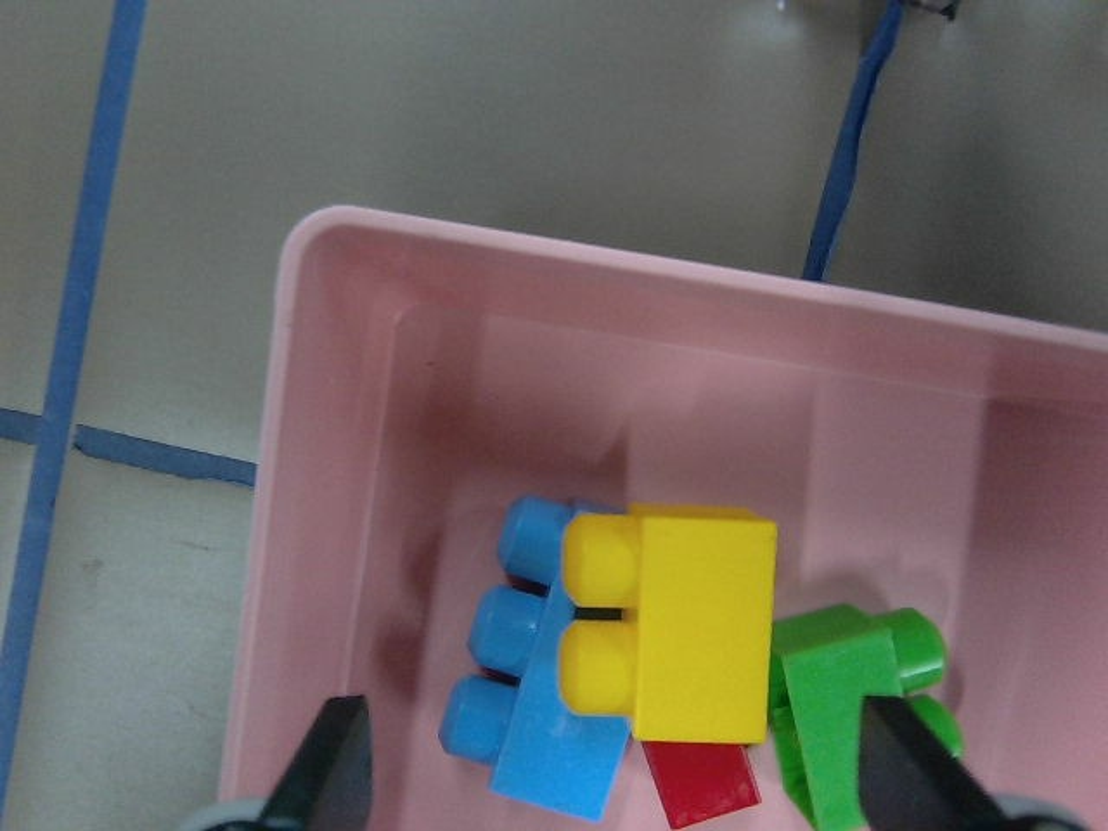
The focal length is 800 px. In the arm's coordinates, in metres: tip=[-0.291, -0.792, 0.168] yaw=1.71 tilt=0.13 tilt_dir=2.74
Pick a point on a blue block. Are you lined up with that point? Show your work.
Blue block: pixel (556, 760)
Spot straight below the gripper: (587, 615)
Offset right in the image ~ -0.009 m
Offset up in the image ~ -0.056 m
Image right, in the arm's axes = (cos(yaw), sin(yaw)) = (cos(1.71), sin(1.71)) = (-0.139, 0.990)
Image up, in the arm's axes = (-sin(yaw), cos(yaw)) = (-0.990, -0.139)
Move = offset right * image right + offset up * image up = -0.009 * (-0.139, 0.990) + (-0.056) * (-0.990, -0.139) = (0.057, -0.001) m
Goal = tip + move = (-0.291, -0.792) + (0.057, -0.001) = (-0.234, -0.793) m
Distance to move = sqrt(0.057**2 + (-0.001)**2) = 0.057 m
Lined up (within 0.02 m)? 0.057 >= 0.02, so no
